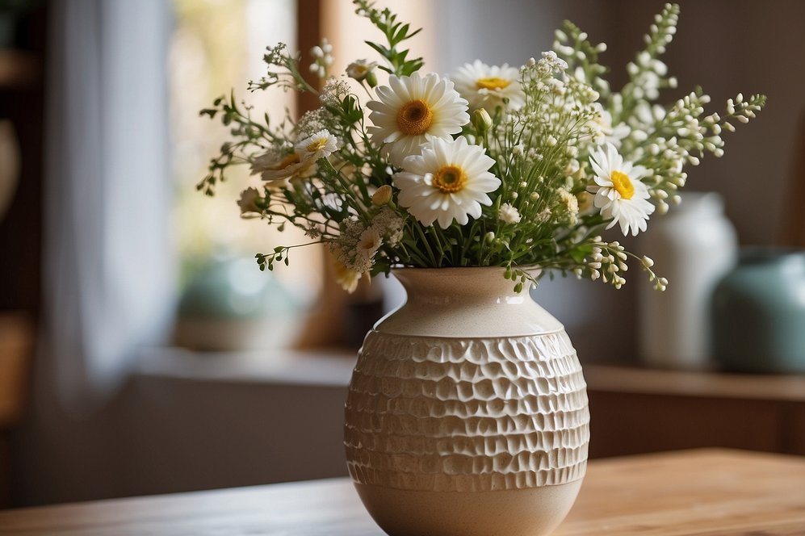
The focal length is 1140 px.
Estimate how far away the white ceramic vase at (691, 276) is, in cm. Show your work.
Edges: (690, 191), (685, 369)
True size ≈ 39.8 cm
Apparent size = sqrt((690 - 685)^2 + (369 - 191)^2) = 178 px
Depth = focal length * true size / apparent size = 1140 * 39.8 / 178 = 254.9 cm
